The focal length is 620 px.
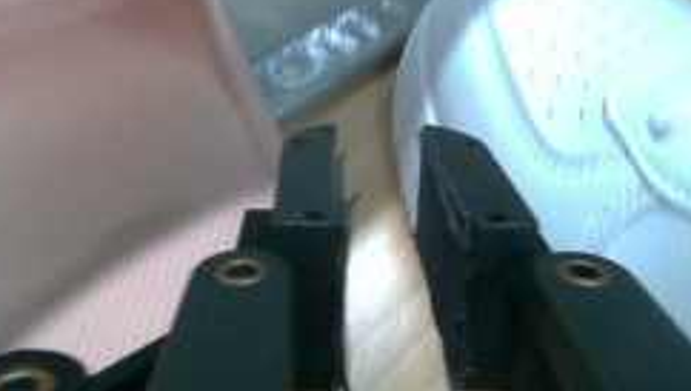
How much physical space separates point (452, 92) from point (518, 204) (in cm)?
8.4

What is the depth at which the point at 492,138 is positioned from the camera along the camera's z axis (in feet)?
0.508

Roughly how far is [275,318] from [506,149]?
9.9 cm

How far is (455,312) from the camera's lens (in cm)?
8.8

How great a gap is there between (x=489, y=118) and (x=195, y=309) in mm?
106

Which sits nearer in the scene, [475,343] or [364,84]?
[475,343]

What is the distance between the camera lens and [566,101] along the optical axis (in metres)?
0.148

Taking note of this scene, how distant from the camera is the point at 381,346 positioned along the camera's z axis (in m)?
0.170

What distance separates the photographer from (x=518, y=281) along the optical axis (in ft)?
0.271

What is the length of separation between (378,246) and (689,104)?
0.090m

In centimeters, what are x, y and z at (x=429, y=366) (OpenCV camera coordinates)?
(2.3, 4.7, 16.9)

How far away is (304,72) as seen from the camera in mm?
213

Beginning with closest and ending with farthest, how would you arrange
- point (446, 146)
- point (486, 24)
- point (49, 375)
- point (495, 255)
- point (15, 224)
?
point (49, 375) < point (495, 255) < point (446, 146) < point (15, 224) < point (486, 24)

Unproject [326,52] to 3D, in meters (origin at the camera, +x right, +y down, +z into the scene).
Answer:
(-0.007, -0.051, 0.220)

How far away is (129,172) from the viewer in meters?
0.153

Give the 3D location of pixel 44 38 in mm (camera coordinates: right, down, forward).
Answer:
(-83, -43, 167)

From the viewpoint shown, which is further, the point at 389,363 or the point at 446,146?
the point at 389,363

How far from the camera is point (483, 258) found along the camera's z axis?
8.3 cm

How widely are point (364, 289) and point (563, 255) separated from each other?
0.103 metres

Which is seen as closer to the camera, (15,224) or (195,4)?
(15,224)

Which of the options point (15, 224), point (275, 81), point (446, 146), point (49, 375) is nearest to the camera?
point (49, 375)

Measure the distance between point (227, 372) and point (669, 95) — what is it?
0.119 metres

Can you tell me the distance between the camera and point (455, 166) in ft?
0.326
